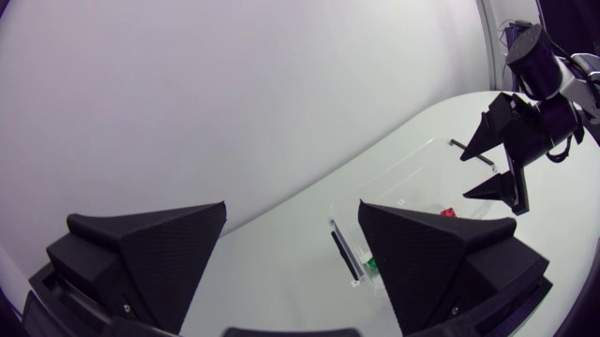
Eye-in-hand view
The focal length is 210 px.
In this image, the depth of the spot at (334, 138) is roughly 68 cm.
Of the container at (418, 168) and the spot at (374, 115), the one sitting further away is the spot at (374, 115).
From the lens, the spot at (341, 71) is about 59 cm away.
